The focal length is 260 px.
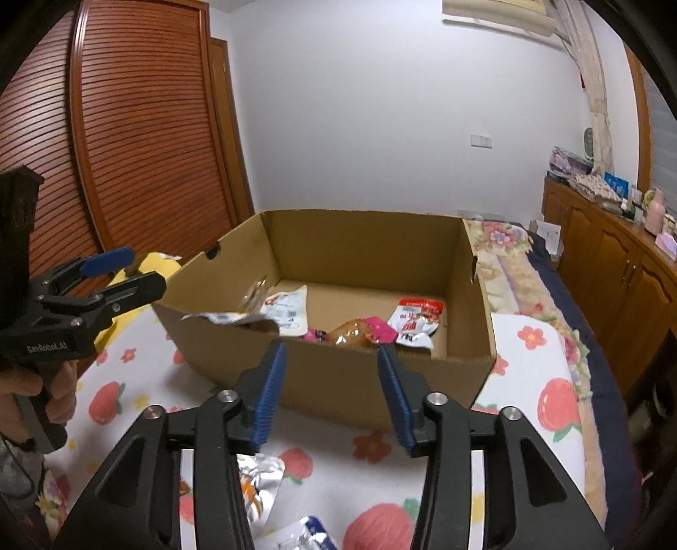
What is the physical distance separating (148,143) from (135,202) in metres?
0.231

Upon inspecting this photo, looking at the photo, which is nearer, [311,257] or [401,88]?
[311,257]

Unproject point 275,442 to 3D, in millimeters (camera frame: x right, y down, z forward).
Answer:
(-54, 153, 207)

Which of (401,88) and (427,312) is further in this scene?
(401,88)

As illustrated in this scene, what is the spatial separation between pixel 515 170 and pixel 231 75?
2462mm

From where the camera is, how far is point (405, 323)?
1.004 feet

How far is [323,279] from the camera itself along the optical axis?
1.373ft

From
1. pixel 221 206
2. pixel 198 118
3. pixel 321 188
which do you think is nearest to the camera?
pixel 198 118

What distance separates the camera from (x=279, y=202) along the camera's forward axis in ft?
7.334

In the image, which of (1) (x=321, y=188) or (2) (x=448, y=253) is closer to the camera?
(2) (x=448, y=253)

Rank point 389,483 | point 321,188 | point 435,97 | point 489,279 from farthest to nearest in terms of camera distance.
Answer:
point 321,188 → point 435,97 → point 489,279 → point 389,483

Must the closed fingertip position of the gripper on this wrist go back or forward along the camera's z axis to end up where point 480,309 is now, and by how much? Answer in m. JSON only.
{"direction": "forward", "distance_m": 0.039}

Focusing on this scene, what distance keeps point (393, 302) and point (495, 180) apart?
6.152ft

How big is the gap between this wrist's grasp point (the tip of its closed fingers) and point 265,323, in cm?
5.9

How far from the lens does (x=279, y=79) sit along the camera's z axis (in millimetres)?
1582

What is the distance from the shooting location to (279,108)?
173.2 cm

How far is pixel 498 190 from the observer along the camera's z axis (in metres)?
1.633

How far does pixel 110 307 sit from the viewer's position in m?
0.107

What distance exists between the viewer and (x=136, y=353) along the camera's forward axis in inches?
12.29

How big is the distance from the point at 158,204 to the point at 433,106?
1795mm

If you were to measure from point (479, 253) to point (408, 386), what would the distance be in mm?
1083

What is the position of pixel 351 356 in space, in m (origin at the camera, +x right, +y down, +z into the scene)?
(0.011, 0.045, 0.148)

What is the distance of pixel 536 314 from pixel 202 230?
1.316m

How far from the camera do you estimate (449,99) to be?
137.7 centimetres

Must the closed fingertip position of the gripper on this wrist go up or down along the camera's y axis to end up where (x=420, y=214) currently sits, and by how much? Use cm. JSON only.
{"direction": "up", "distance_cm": 12.0}

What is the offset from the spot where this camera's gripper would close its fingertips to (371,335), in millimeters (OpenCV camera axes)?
(42, 25, 155)

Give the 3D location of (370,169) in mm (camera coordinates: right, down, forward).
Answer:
(291, -853, 1864)
